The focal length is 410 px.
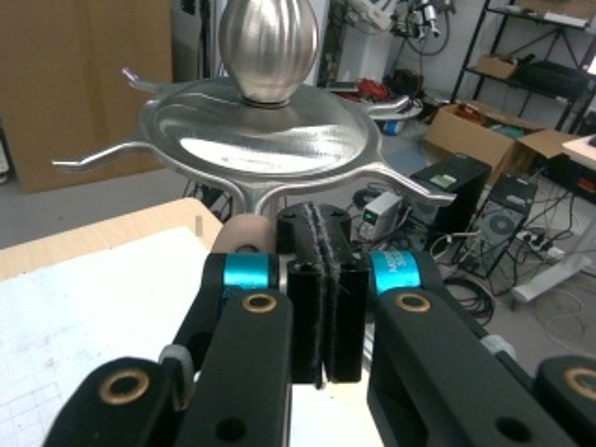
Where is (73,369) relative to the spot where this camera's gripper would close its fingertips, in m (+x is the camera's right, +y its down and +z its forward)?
(-0.268, 0.168, 0.348)

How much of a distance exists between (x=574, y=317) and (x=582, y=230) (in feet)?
2.242

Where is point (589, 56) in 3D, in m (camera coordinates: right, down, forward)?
(0.934, -0.538, 1.366)

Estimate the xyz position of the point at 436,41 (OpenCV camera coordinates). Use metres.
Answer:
(0.997, -1.317, 2.994)

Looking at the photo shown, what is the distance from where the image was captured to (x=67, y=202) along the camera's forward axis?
68.29 inches

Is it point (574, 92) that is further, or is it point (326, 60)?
point (326, 60)

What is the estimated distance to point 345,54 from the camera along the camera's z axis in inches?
111.54

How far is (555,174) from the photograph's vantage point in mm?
2506

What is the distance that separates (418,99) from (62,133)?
7.705ft

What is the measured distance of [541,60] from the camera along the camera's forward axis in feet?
8.634

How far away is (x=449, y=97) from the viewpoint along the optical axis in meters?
2.990

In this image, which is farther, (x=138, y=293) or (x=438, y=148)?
(x=438, y=148)

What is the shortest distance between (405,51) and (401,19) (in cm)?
66.0

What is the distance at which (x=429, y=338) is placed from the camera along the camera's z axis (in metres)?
0.064

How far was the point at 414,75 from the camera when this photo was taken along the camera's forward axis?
302.7cm

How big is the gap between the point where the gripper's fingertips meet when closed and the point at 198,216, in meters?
0.666

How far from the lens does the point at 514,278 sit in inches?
68.31

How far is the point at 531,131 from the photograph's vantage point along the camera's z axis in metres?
2.380

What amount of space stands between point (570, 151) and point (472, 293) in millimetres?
617

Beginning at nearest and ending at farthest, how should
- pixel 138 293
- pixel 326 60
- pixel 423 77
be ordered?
pixel 138 293
pixel 326 60
pixel 423 77

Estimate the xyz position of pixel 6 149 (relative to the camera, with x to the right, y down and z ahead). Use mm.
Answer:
(-1470, -372, 1924)

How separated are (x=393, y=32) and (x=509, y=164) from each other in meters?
1.080

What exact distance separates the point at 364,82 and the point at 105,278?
8.372 ft

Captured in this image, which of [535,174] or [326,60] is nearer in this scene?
[535,174]

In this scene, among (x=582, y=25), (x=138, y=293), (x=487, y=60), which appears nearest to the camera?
(x=138, y=293)

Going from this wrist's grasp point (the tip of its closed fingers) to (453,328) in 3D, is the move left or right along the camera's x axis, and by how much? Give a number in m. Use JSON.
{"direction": "right", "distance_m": 0.024}

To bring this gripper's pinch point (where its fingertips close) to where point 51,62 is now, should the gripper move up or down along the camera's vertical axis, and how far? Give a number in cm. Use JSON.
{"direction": "up", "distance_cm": 65.7}
